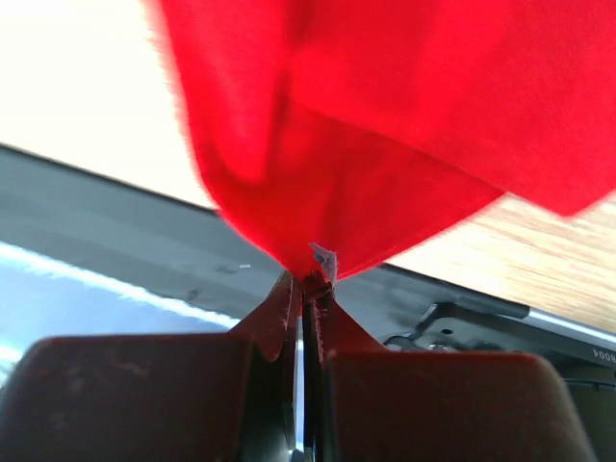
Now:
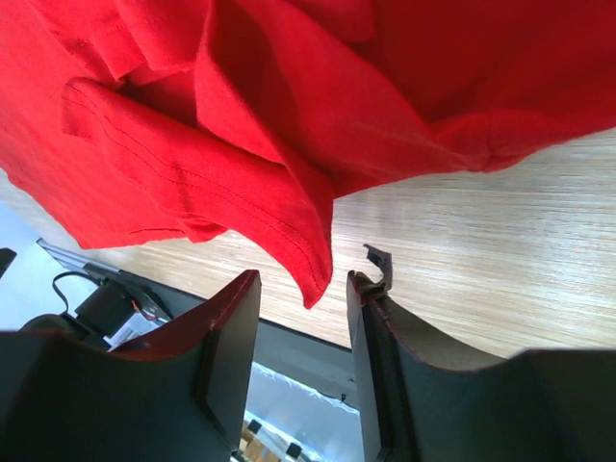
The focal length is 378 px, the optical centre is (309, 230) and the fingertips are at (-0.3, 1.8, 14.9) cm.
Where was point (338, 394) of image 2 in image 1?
[184, 291]
